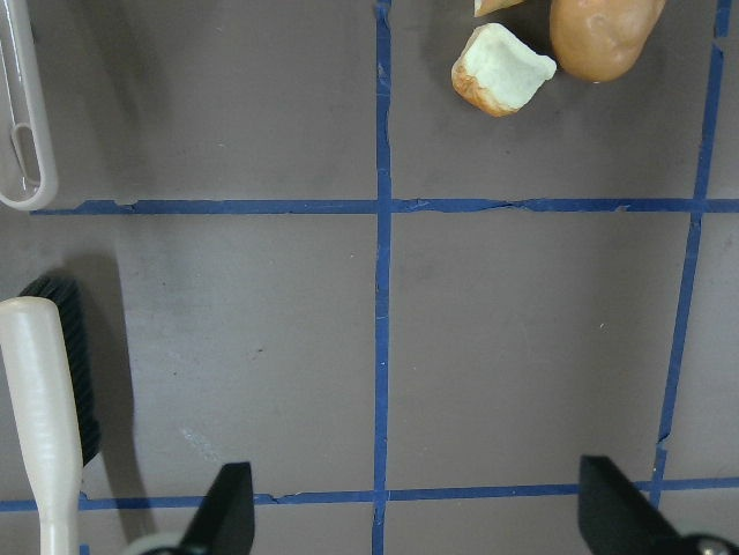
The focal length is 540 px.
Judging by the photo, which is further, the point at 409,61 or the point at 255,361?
the point at 255,361

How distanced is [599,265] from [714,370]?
0.138 meters

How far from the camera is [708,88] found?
0.384 metres

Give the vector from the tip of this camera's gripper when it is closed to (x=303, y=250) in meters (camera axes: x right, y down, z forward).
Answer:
(-0.062, -0.078, 0.234)

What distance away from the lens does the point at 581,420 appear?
440 millimetres

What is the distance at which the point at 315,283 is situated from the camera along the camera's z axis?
401 mm

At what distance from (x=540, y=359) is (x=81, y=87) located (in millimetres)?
387

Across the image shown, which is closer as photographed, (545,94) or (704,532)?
(545,94)

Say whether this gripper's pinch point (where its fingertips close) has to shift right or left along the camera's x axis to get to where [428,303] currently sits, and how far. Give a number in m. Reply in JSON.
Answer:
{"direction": "right", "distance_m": 0.032}

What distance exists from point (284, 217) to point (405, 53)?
0.141 meters

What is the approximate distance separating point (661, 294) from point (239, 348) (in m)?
0.329

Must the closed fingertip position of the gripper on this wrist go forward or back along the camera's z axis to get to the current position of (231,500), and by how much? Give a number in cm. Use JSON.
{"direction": "back", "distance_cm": 3.5}

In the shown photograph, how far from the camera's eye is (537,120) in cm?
38.3

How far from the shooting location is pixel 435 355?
0.419 metres

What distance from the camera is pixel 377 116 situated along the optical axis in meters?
0.376

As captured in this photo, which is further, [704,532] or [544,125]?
[704,532]

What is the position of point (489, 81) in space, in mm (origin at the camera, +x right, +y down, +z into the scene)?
(76, -127, 347)

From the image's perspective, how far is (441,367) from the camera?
422mm

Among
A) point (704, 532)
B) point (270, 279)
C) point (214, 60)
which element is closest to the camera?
point (214, 60)

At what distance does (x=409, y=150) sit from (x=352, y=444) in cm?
23.4

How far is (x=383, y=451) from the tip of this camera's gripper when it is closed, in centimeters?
28.8

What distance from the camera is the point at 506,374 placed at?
0.426 m

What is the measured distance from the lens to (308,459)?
0.434 meters

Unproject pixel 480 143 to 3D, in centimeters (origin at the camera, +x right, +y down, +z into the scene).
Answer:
(7.8, -9.5, 38.4)

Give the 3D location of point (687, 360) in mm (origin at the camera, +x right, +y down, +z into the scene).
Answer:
(255, 67, 433)

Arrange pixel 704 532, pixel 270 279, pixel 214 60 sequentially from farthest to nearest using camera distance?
pixel 704 532 → pixel 270 279 → pixel 214 60

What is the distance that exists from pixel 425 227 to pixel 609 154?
5.64 inches
